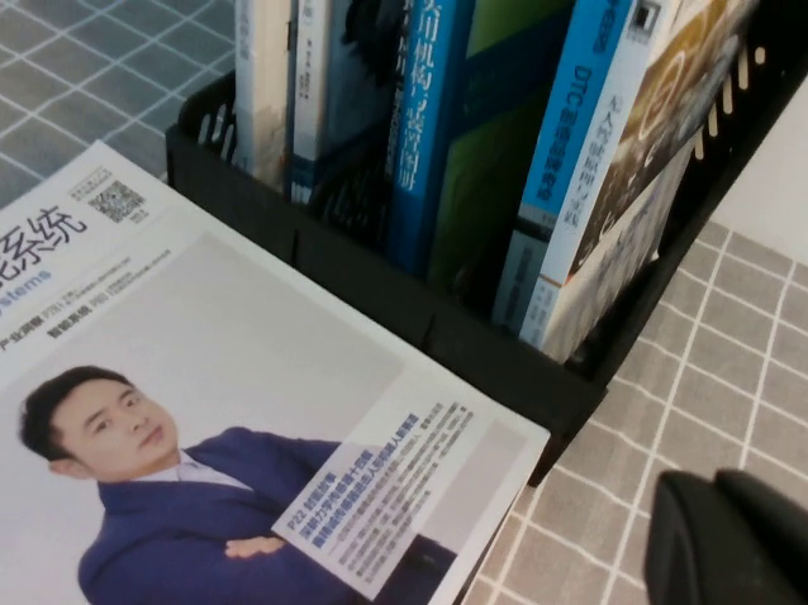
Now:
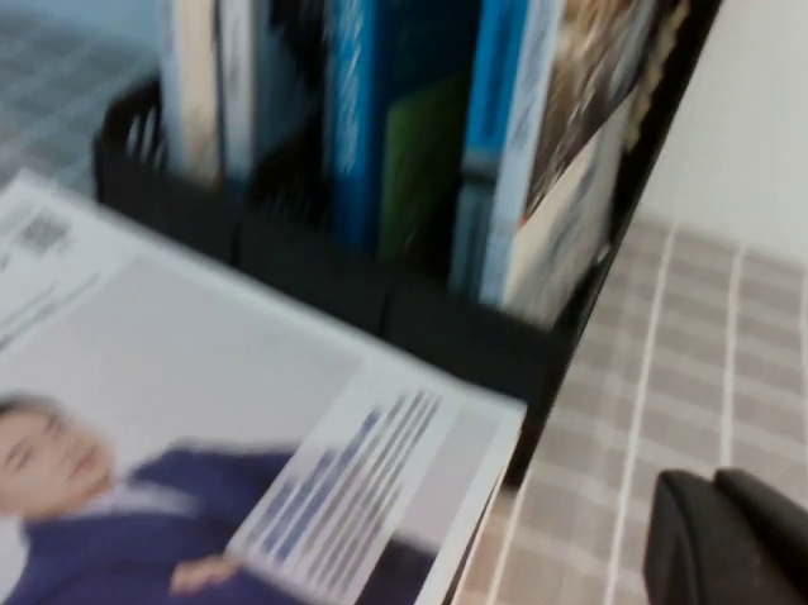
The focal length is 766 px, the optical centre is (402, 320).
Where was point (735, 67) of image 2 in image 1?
out of view
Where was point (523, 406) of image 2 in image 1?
[547, 435]
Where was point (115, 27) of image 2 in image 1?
out of view
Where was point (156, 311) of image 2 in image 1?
[220, 293]
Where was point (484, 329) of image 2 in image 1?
[520, 367]
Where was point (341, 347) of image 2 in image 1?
[385, 351]
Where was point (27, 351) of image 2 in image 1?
[102, 323]
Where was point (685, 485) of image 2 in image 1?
on the gripper
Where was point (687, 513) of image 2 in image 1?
on the gripper
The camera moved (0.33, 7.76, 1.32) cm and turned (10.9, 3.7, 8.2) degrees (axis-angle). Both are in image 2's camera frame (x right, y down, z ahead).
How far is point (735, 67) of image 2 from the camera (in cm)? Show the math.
In image 1: out of view, so can't triangulate
Depth by eye: about 50.3 cm
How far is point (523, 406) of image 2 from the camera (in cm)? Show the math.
In image 1: (547, 435)
Lens distortion: small
With the camera's turn undone = (547, 435) rotated by (-10.9, -3.7, -8.2) degrees = (528, 568)
Disparity in y = 568 - 406 = 162 px
Pixels from centre = 568 - 320 = 248 px
Depth = (focal length * move down - pixels from centre * move ahead) / disparity = (766 * 7.76 - 248 * 1.32) / 162 = (5944.16 - 327.36) / 162 = 5616.8 / 162 = 34.7 cm
